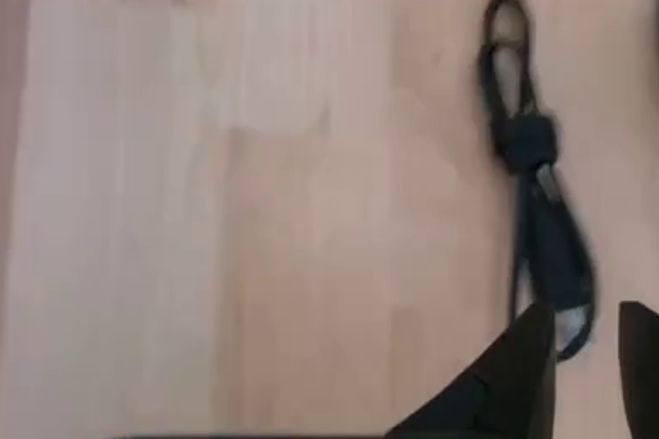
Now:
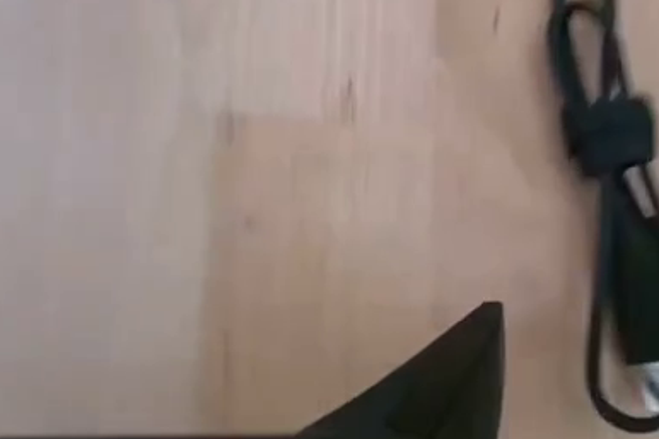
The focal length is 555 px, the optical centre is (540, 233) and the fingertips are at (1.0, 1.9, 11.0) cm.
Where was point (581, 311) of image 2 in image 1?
[504, 274]
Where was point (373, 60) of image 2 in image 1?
[342, 88]
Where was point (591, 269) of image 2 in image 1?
[514, 242]
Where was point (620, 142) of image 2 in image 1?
[531, 149]
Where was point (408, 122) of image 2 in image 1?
[371, 137]
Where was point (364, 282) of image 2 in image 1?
[339, 269]
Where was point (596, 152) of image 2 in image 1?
[514, 156]
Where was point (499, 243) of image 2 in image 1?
[441, 225]
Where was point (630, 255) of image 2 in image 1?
[541, 235]
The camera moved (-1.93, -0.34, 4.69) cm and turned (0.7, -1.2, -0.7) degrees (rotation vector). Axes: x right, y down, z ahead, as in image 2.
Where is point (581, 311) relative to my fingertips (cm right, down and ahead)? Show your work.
In image 1: (504, 274)
Lens distortion: small
With the camera's turn undone = (504, 274) rotated by (-0.7, 1.2, 0.7) degrees = (515, 280)
Disparity in x = 515 - 581 = -66 px
Pixels from centre = 515 - 540 = -25 px
Depth = (focal length * move right - pixels from centre * move ahead) / disparity = (555 * (-1.93) - (-25) * 4.69) / (-66) = (-1071.15 - (-117.25)) / (-66) = -953.9 / (-66) = 14.5 cm
Right of the camera = (x - centre x) * depth / focal length = (581 - 540) * 14.5 / 555 = 1.1 cm
Down from the camera = (y - centre y) * depth / focal length = (311 - 233) * 14.5 / 555 = 2.0 cm
From the fingertips = (right, down, depth) - fingertips = (1.1, 2.0, 14.5) - (1.0, 1.9, 11.0) = (0.1, 0.1, 3.5) cm
Between the fingers? no
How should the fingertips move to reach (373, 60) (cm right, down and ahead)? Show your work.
In image 1: (342, 88)
Lens distortion: small
With the camera's turn undone = (342, 88) rotated by (-0.7, 1.2, 0.7) degrees = (357, 94)
Disparity in y = 94 - 60 = 34 px
Pixels from centre = 94 - 233 = -139 px
Depth = (focal length * move down - pixels from centre * move ahead) / disparity = (555 * (-0.34) - (-139) * 4.69) / 34 = (-188.7 - (-651.91)) / 34 = 463.21 / 34 = 13.6 cm
Right of the camera = (x - centre x) * depth / focal length = (373 - 540) * 13.6 / 555 = -4.1 cm
Down from the camera = (y - centre y) * depth / focal length = (60 - 233) * 13.6 / 555 = -4.2 cm
From the fingertips = (right, down, depth) - fingertips = (-4.1, -4.2, 13.6) - (1.0, 1.9, 11.0) = (-5.1, -6.1, 2.6) cm
Between the fingers? no
